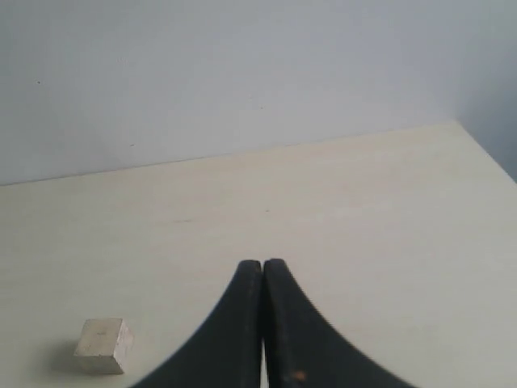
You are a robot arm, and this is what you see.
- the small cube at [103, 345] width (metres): 0.05
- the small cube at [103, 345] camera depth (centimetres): 38
